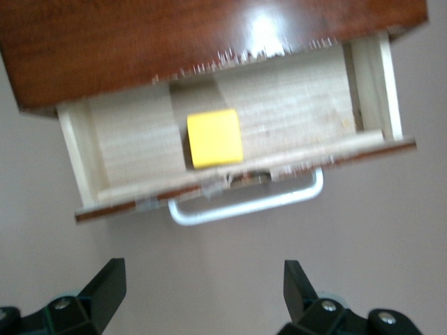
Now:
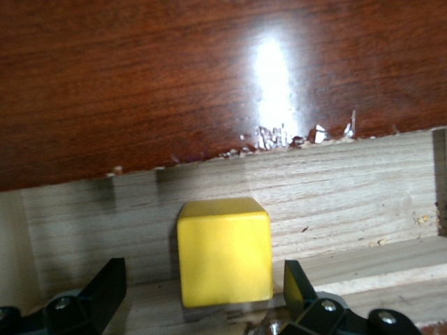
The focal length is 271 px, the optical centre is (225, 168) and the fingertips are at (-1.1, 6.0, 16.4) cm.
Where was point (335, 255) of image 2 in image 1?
[287, 147]
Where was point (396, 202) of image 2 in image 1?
[325, 112]
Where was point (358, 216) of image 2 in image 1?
[301, 123]
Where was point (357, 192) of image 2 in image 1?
[299, 107]
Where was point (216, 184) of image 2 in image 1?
[209, 108]
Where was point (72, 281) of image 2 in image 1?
[127, 175]
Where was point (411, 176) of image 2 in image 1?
[334, 93]
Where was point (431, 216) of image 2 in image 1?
[350, 119]
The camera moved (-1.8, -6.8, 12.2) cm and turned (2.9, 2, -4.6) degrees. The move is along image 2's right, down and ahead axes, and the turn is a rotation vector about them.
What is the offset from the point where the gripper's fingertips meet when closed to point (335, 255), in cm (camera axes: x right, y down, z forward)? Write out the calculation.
Match in image 1: (287, 147)
Lens distortion: small
Without the rotation = (287, 147) rotated by (-2.9, -2, 4.6) degrees = (278, 165)
Parallax in y = 165 − 255 = -90 px
Pixels from centre = 165 − 168 = -3 px
Depth = (focal length × move down − pixels from centre × move ahead) / parallax = (271 × (-6.8) − (-3) × 12.2) / (-90) = (-1842.8 − (-36.6)) / (-90) = -1806.2 / (-90) = 20.1 cm
Right of the camera = (x − centre x) × depth / focal length = (335 − 225) × 20.1 / 271 = 8.2 cm
Down from the camera = (y − centre y) × depth / focal length = (255 − 168) × 20.1 / 271 = 6.5 cm
From the fingertips = (right, down, depth) − fingertips = (8.2, 6.5, 20.1) − (-1.1, 6.0, 16.4) = (9.3, 0.5, 3.7) cm
Between the fingers? no
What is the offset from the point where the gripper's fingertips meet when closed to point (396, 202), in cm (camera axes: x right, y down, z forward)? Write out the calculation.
Match in image 1: (325, 112)
Lens distortion: small
Without the rotation = (325, 112) rotated by (-2.9, -2, 4.6) degrees = (317, 134)
Parallax in x = 317 − 396 = -79 px
Pixels from centre = 317 − 225 = 92 px
Depth = (focal length × move right − pixels from centre × move ahead) / parallax = (271 × (-1.8) − 92 × 12.2) / (-79) = (-487.8 − 1122.4) / (-79) = -1610.2 / (-79) = 20.4 cm
Right of the camera = (x − centre x) × depth / focal length = (396 − 225) × 20.4 / 271 = 12.9 cm
Down from the camera = (y − centre y) × depth / focal length = (202 − 168) × 20.4 / 271 = 2.6 cm
From the fingertips = (right, down, depth) − fingertips = (12.9, 2.6, 20.4) − (-1.1, 6.0, 16.4) = (14.0, -3.4, 4.0) cm
Between the fingers? no
